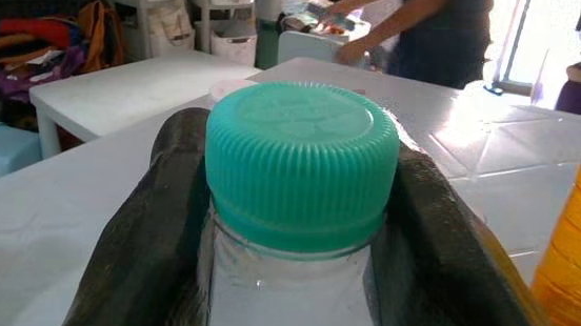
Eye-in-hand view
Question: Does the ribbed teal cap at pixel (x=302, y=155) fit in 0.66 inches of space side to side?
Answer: no

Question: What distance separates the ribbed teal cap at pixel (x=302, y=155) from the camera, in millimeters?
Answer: 59 millimeters

